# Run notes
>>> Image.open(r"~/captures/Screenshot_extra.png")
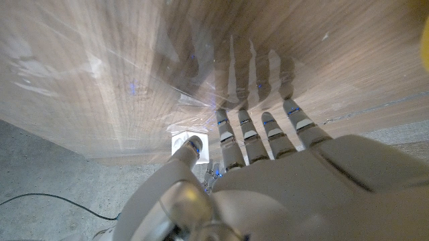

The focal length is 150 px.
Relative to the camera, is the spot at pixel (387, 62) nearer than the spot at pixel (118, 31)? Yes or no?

no

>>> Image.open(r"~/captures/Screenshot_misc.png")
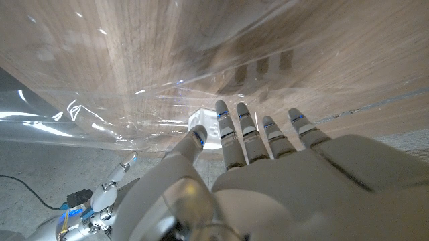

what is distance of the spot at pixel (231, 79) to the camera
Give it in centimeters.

17.1 centimetres

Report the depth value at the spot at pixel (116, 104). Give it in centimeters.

22.5 centimetres

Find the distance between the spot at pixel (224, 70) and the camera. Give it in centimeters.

15.6 centimetres

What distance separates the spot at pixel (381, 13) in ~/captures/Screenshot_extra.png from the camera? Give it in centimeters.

7.2 centimetres

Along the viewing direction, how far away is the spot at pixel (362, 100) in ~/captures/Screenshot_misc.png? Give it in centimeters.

21.9 centimetres

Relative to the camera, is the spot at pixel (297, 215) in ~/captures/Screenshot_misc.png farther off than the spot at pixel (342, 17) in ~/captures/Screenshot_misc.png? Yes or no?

no

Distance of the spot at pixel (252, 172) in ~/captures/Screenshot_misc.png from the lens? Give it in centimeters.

6.6 centimetres

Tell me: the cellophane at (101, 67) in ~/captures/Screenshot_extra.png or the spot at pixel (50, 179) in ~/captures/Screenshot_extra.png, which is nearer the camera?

the cellophane at (101, 67) in ~/captures/Screenshot_extra.png

